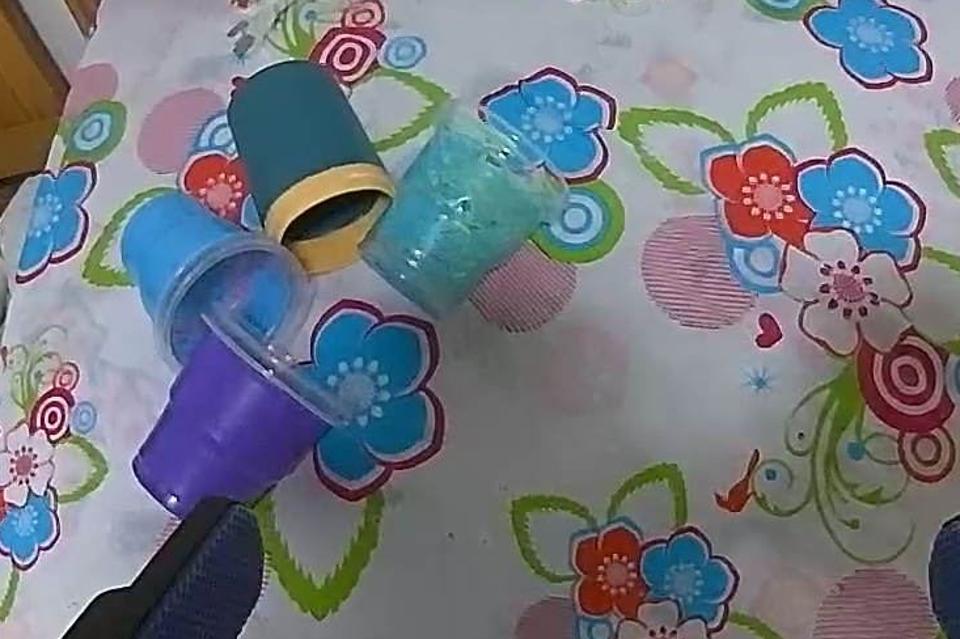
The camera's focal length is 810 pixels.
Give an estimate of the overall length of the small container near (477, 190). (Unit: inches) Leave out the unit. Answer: 3.4
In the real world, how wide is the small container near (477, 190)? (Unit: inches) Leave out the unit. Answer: 2.4
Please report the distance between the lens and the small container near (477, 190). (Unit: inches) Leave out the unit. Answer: 13.7
